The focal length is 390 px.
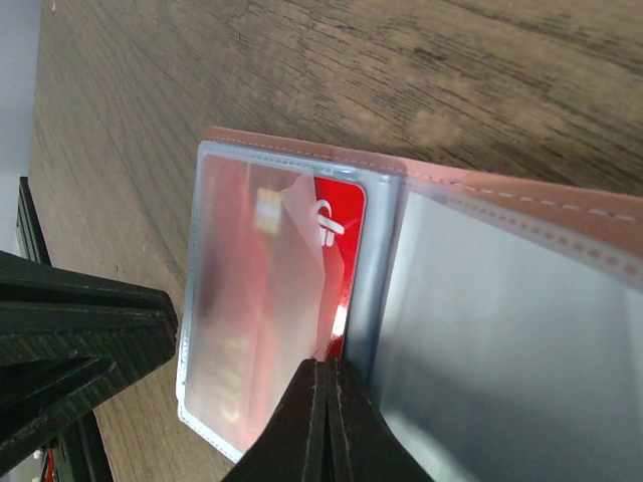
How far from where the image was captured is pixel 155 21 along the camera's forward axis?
17.9 cm

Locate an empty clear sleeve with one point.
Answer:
(503, 351)

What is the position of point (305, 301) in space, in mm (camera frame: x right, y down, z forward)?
(-3, 15, 97)

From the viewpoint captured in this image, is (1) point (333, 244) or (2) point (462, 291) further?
(1) point (333, 244)

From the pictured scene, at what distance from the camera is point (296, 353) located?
100 millimetres

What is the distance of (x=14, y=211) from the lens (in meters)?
0.528

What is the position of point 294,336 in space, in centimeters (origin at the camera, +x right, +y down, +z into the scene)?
(-0.6, 2.5, 10.1)

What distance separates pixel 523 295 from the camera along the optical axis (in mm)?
63

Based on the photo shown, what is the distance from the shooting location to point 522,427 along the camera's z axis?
0.064m

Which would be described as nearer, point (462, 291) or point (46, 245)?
point (462, 291)

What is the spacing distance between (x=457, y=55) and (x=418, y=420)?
73 millimetres

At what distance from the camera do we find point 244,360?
11.5cm

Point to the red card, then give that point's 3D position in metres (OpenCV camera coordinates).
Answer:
(338,231), at (0.004, -0.002, 0.089)

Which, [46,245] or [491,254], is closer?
[491,254]

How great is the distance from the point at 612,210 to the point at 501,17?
0.039 m

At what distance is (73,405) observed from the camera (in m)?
0.103

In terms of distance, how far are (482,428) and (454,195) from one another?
0.042m

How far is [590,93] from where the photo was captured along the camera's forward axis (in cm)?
6.1

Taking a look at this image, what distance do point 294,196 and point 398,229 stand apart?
0.099 ft
